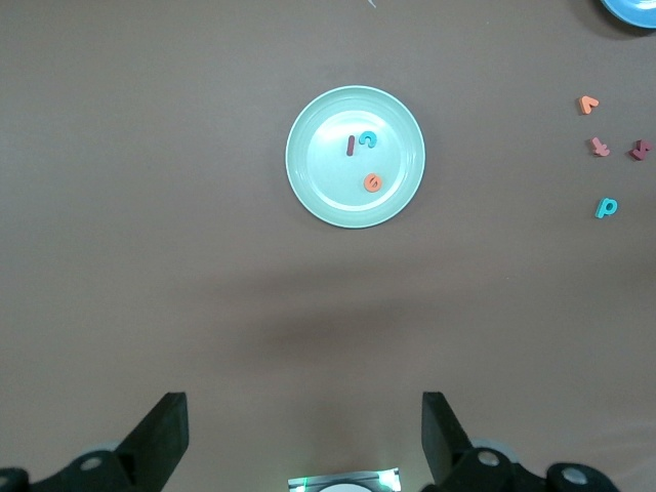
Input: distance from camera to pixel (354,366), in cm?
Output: 64.9cm.
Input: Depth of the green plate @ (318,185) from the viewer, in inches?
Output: 23.0in.
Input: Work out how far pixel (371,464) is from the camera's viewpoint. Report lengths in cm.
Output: 68.7cm.
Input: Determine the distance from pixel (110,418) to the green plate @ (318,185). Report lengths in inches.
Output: 20.6in.
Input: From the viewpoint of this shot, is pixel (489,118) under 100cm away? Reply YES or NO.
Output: YES.
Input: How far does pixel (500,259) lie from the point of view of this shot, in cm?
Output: 61.9cm.
